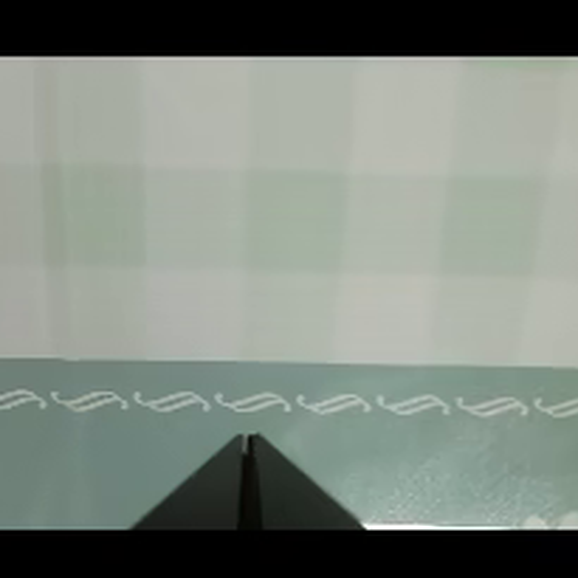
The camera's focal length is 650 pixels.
1. Please report the distance between the lens and the surface at <294, 190>. Round it.
Roughly 0.27 m
2. Please report the distance between the lens and the surface at <131, 111>. Round it.
Roughly 0.26 m
3. Please report the distance between the lens and the surface at <317, 441>. Round it.
Roughly 0.31 m
4. Please report the distance between the lens and the surface at <429, 424>. Round it.
Roughly 0.31 m
5. Please report the distance between the lens and the surface at <452, 221>. Round it.
Roughly 0.28 m
6. Please report the distance between the lens and the surface at <57, 193>. Round it.
Roughly 0.26 m
7. How long would a straight line from the surface at <263, 466> to the surface at <131, 111> be? Round it.
Roughly 0.16 m
